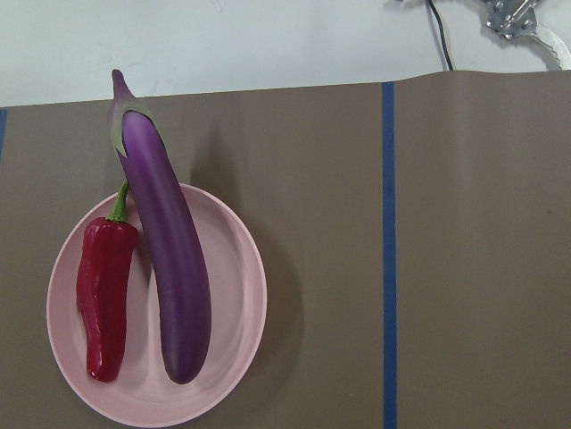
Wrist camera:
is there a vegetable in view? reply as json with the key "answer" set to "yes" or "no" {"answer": "yes"}
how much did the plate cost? i can't tell the price from a photo.
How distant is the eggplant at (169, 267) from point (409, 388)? About 20.4 cm.
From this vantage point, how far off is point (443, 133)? Looks like 34.5 cm.
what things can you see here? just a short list eggplant, red pepper, pink plate, brown mat, blue stripes, black cable, metal part
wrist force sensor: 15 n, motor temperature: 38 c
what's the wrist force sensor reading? 15 n
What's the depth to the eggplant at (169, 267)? Maybe 30.0 cm.
